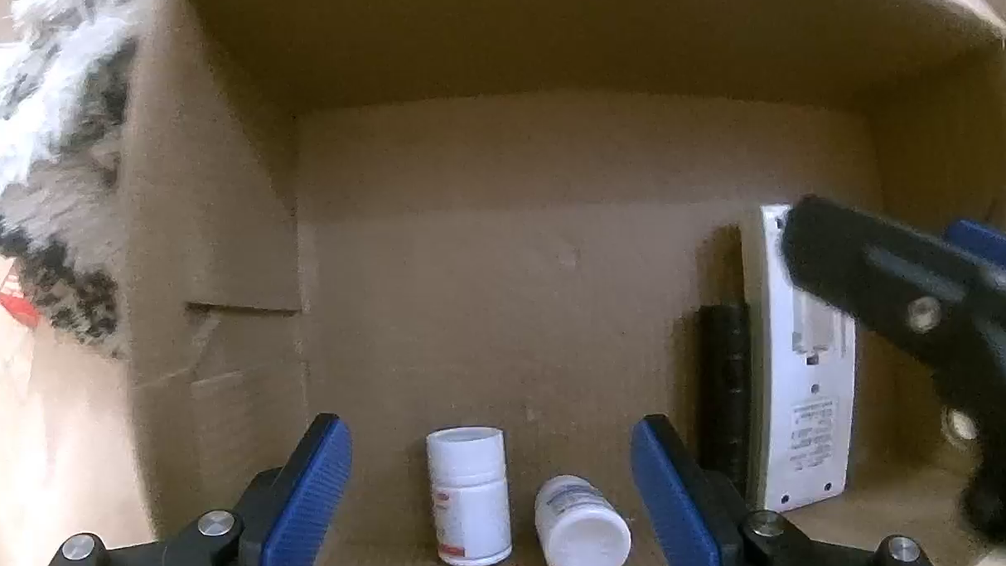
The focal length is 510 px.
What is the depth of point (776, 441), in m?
0.161
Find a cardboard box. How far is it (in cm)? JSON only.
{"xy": [480, 55], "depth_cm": 15.5}
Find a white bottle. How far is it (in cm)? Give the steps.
Pixel: (466, 460)
Edge pixels: (432, 500), (507, 494)
Apparent size = √((507 - 432)² + (500 - 494)²) = 75 px
Real size ≈ 2.5 cm
Depth = focal length × real size / apparent size = 510 × 2.5 / 75 = 17.0 cm
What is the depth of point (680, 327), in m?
0.186
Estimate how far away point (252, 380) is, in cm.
13.8
